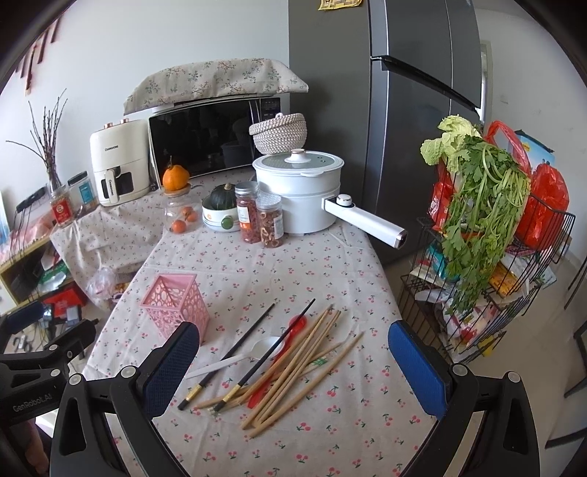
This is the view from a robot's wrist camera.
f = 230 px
Tell me how far into the scene the chopsticks at (293,363) sits, measured from the camera.
(A) 17 centimetres (B) 30 centimetres
-> (B)
From the camera's point of view, is the spot at pixel (402,225) or the spot at pixel (271,226) farther away?
(A) the spot at pixel (402,225) (B) the spot at pixel (271,226)
-> (A)
If I'm looking through this camera, how far away is the spot at pixel (309,230)?
(A) 30 centimetres (B) 57 centimetres (C) 108 centimetres
-> (B)
Is the spot at pixel (385,354) or is the spot at pixel (266,256) the farther one from the camera?
(A) the spot at pixel (266,256) (B) the spot at pixel (385,354)
-> (A)
Work out how far the spot at pixel (292,394) is from the camera's viewpoint.
(A) 27 centimetres (B) 19 centimetres (C) 38 centimetres (D) 13 centimetres
-> (A)
Is the separation between the spot at pixel (223,123) and the camera under 100 centimetres?
(A) Yes (B) No
-> (A)
What is the Euclidean distance between the spot at pixel (402,225) and the spot at pixel (292,394)?
(A) 38 centimetres (B) 76 centimetres
-> (B)
